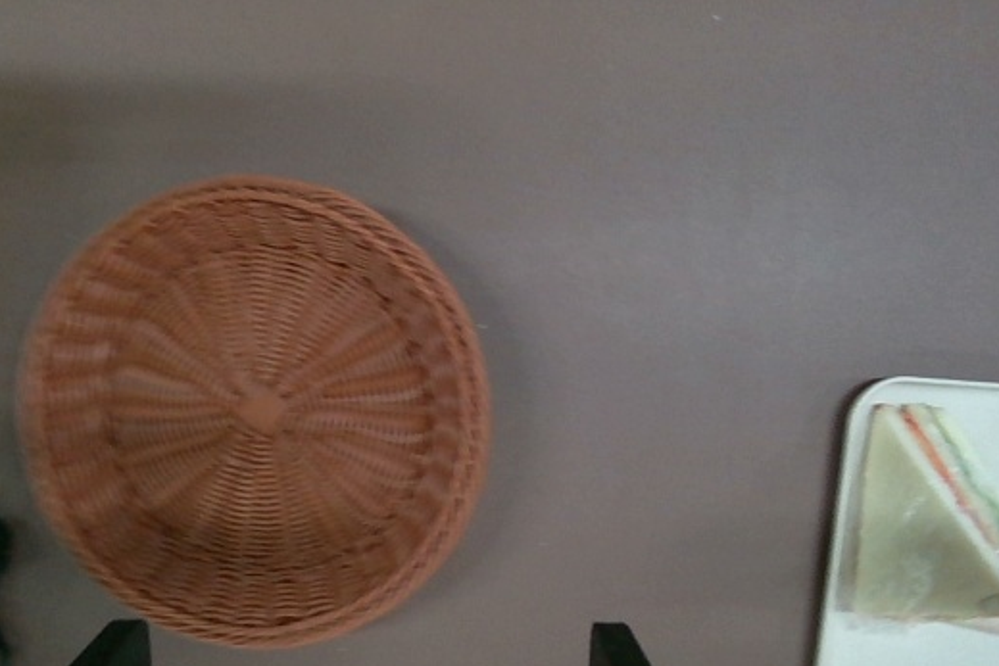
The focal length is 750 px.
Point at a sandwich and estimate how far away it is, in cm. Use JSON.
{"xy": [940, 555], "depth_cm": 45.4}
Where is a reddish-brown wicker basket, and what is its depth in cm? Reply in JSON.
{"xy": [258, 404], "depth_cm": 50.2}
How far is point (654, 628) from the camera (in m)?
0.52
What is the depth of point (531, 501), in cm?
51.7
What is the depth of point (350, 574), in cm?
49.2
